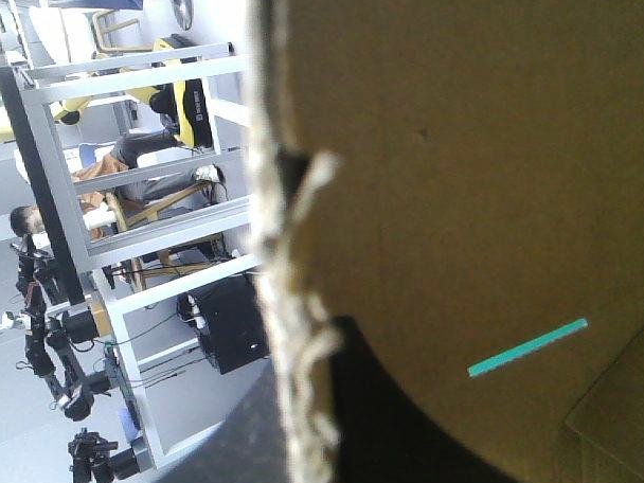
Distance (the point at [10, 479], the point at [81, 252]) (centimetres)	106
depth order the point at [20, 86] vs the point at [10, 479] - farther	point at [10, 479]
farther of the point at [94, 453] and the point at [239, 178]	point at [239, 178]
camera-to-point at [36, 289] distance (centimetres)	153
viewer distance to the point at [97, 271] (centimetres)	159
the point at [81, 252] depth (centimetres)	147
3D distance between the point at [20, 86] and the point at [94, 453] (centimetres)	116
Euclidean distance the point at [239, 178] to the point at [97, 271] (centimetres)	108
